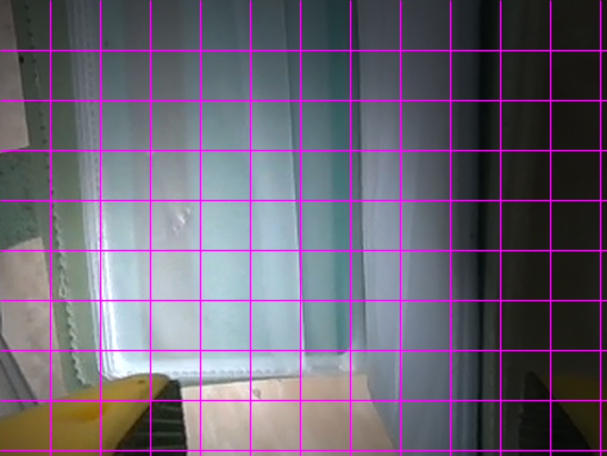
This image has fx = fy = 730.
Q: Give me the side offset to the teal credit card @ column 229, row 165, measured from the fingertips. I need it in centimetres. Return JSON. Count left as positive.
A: {"left_cm": 2.3}
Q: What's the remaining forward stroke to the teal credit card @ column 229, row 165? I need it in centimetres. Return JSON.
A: {"result_cm": 5.1}
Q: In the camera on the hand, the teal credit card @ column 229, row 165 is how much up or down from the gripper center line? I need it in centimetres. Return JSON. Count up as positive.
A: {"up_cm": 0.8}
